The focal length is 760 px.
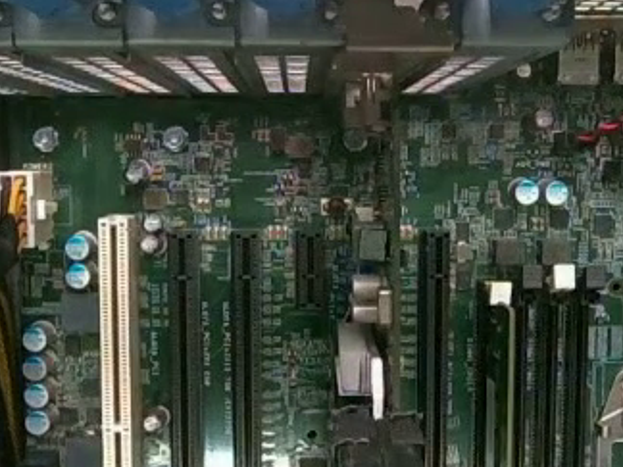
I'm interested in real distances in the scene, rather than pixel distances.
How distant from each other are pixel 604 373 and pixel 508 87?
0.333ft

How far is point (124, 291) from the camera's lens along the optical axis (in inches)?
9.36

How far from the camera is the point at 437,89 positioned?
22.2cm

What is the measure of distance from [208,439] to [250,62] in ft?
0.456

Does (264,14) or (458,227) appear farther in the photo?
(458,227)

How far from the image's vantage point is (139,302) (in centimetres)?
24.7

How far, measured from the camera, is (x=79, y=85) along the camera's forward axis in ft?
0.679

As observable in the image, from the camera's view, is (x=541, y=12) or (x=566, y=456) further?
(x=566, y=456)

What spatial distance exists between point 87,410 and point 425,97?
15.1 centimetres

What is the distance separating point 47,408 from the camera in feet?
0.815

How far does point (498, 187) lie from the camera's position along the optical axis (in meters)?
0.248

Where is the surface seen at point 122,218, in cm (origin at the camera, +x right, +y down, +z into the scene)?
(-6.0, -0.5, 24.0)

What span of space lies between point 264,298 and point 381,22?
0.434 feet

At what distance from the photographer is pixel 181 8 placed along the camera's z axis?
13.0 cm

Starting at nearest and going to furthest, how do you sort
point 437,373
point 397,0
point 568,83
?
point 397,0, point 568,83, point 437,373

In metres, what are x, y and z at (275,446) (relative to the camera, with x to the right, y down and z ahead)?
(-0.012, 0.071, 0.254)

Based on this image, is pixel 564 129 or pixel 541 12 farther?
pixel 564 129

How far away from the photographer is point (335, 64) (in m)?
0.166

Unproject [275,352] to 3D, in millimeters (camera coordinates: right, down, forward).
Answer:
(-12, 39, 251)

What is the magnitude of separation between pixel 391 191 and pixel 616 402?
0.105 meters

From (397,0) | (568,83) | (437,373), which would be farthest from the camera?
(437,373)

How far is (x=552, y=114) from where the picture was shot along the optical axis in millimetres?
236

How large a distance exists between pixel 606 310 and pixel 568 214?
3.5cm
